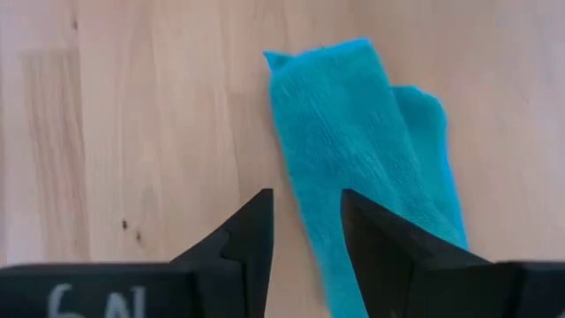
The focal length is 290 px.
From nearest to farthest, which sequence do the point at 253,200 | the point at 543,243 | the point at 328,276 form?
the point at 253,200 < the point at 328,276 < the point at 543,243

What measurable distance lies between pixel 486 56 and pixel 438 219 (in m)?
0.14

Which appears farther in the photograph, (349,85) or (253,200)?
(349,85)

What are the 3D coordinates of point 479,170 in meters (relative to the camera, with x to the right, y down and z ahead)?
(0.144, 0.008, 0.209)

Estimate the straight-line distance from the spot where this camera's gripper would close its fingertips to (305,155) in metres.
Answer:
0.07

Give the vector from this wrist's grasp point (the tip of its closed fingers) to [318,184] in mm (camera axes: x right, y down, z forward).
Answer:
(11, -3, 68)

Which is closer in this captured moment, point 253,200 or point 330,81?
point 253,200

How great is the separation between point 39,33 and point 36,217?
0.12m

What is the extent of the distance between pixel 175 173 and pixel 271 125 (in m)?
0.07

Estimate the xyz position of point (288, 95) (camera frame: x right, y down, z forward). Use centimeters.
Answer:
(0.3, -4.0, 17.9)

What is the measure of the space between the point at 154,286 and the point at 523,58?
29.8 cm

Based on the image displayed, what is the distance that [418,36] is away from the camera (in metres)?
0.22

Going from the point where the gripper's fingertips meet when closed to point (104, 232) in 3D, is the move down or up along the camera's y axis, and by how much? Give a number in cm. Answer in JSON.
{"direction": "down", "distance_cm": 2.6}

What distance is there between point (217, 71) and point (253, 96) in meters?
0.03

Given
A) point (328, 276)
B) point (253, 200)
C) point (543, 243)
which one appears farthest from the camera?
point (543, 243)

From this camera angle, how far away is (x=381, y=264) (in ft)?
0.24

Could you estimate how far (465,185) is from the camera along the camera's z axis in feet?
0.68

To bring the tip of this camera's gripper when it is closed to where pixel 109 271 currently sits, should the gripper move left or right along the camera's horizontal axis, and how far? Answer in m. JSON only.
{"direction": "left", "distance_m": 0.034}

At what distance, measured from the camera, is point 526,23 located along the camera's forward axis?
9.09 inches

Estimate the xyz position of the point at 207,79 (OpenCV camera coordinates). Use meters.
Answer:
(-0.052, -0.054, 0.195)

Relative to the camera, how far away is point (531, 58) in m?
0.23

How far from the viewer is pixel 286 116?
179 mm

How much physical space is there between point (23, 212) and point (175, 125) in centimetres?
10.2

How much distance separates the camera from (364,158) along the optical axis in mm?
175

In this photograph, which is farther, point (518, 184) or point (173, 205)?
point (518, 184)

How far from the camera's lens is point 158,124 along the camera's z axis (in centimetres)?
18.7

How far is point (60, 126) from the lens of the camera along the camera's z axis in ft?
0.59
